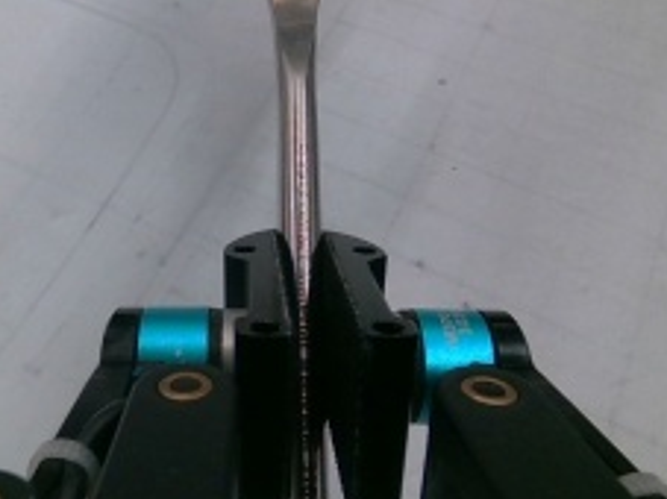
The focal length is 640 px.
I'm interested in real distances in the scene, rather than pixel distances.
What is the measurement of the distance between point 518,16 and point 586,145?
5.7cm

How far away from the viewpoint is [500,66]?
0.745ft

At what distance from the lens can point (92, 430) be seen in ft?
0.214

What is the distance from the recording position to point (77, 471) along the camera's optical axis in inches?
2.35

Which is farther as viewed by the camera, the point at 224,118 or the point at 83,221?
the point at 224,118

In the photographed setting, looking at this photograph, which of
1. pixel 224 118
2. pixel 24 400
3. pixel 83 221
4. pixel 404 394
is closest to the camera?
pixel 404 394

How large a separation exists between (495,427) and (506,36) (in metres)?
0.196

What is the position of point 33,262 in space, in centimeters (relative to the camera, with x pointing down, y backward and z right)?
(0.4, -17.6, -8.8)

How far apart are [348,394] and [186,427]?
0.027 metres

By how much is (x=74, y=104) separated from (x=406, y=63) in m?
0.113

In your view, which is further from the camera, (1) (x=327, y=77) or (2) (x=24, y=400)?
(1) (x=327, y=77)

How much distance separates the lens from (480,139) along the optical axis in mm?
212

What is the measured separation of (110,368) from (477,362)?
0.045 meters

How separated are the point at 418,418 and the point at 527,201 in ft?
0.444

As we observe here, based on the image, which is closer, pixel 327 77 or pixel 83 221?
pixel 83 221

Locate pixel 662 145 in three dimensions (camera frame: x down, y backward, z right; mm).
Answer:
(-33, -218, 102)

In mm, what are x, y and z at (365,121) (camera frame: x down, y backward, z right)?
(-41, -211, 9)

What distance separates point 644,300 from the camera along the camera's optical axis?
0.629ft

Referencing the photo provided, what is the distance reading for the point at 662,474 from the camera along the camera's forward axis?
170mm

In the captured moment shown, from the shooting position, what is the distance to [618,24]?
0.790 feet

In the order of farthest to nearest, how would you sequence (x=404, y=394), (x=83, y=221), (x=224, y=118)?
(x=224, y=118) > (x=83, y=221) > (x=404, y=394)

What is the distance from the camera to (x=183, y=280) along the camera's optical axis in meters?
0.180

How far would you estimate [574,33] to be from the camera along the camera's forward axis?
23.7cm
